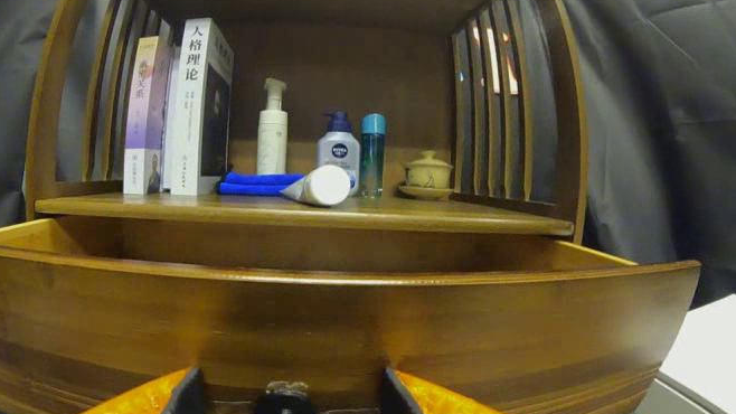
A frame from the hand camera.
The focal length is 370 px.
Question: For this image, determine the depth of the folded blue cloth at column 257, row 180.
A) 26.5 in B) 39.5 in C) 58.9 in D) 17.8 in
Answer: D)

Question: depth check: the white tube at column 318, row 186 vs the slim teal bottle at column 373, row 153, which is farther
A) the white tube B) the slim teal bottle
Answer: B)

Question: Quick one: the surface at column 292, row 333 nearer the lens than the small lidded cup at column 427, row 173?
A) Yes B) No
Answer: A)

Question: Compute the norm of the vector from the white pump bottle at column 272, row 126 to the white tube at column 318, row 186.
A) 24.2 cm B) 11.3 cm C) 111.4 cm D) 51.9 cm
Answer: A)

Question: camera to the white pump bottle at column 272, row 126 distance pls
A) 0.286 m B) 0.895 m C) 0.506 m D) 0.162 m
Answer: C)

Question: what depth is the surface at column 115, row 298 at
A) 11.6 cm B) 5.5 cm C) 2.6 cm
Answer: A)

